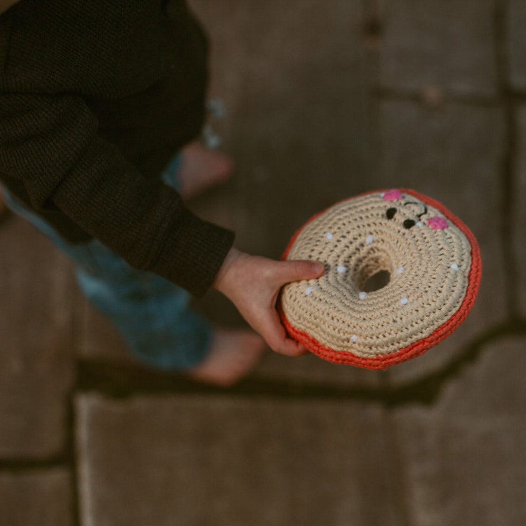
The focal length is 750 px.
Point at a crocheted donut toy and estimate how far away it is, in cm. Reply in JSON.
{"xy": [377, 251], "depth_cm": 54.7}
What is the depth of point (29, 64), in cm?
49.6
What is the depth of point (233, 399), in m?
0.81
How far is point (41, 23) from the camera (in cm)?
50.3
